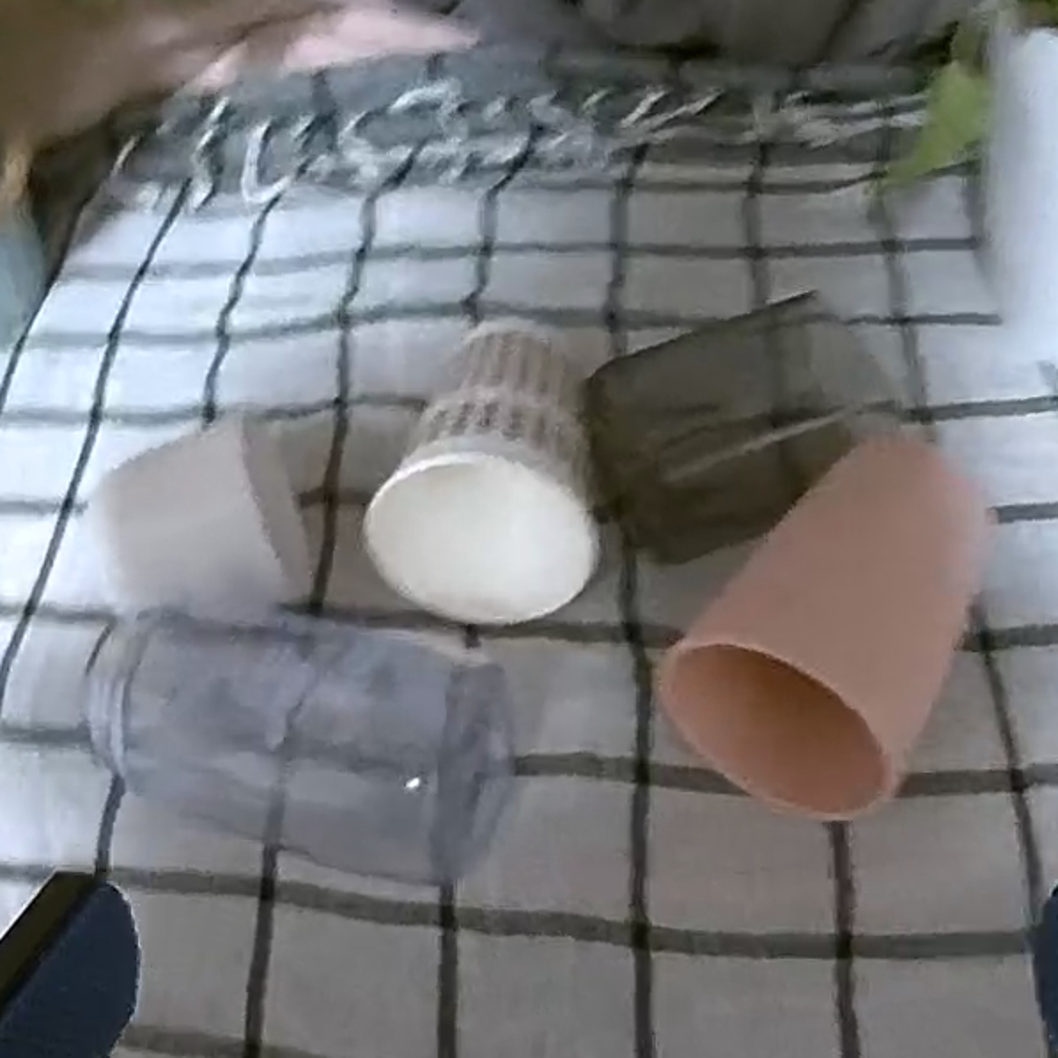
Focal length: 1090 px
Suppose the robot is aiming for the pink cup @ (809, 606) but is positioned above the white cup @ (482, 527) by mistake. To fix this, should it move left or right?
right
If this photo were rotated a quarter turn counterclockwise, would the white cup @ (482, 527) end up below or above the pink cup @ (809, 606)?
below
